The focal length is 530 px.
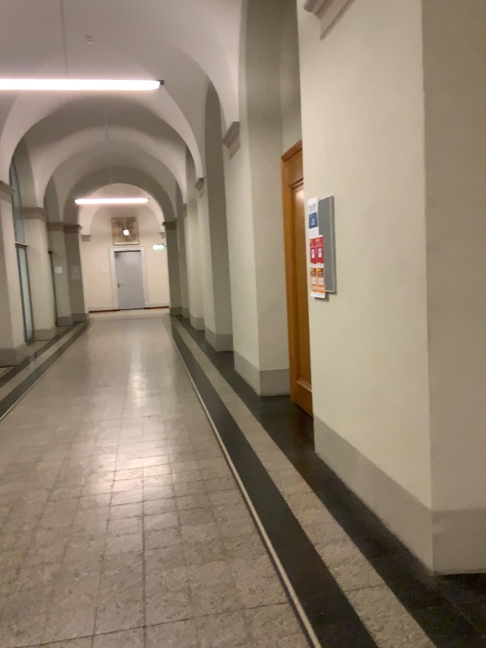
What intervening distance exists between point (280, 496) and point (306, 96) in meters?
2.66

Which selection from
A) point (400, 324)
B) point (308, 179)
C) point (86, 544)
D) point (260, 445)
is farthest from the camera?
point (260, 445)

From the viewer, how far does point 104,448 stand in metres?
4.31

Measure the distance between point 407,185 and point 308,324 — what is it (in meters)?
1.83

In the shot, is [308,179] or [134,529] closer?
[134,529]

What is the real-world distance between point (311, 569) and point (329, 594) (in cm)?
20

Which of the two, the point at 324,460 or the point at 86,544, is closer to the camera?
the point at 86,544

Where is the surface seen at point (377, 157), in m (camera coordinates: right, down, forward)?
(0.67, -0.79, 2.64)

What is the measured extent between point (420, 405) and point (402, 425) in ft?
0.72

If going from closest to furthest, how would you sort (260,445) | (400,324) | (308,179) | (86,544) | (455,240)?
(455,240), (400,324), (86,544), (308,179), (260,445)

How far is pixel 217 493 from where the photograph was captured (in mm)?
3361

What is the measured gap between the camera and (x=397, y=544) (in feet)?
8.63

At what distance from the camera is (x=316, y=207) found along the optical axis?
11.7 ft

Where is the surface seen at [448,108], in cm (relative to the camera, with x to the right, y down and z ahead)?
(86, -86, 222)

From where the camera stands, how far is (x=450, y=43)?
2.20 m

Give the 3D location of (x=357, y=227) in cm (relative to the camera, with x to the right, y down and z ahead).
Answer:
(64, -49, 296)

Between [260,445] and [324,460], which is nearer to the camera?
[324,460]

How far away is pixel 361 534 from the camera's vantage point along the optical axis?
109 inches

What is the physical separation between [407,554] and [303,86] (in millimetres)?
3003

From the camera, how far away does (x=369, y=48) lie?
105 inches

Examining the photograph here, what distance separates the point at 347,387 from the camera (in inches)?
129

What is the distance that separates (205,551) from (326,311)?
169 centimetres

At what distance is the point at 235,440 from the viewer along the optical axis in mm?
4391
